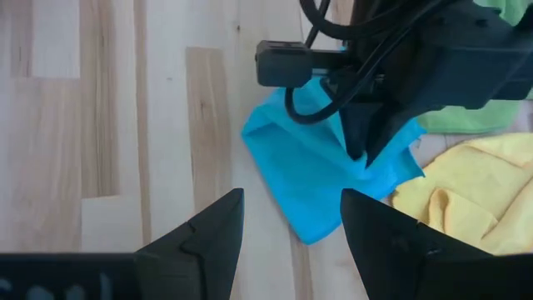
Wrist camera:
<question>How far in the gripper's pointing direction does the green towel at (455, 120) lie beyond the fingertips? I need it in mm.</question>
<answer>265 millimetres</answer>
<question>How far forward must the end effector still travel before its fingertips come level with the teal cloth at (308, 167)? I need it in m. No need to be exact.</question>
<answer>0.15 metres</answer>
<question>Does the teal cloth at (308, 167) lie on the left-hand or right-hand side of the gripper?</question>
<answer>right</answer>
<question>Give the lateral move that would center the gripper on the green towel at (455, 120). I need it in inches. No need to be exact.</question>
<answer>right: 10 inches</answer>
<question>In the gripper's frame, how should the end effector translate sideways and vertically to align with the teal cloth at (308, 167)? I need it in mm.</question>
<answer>right: 30 millimetres, down: 55 millimetres</answer>
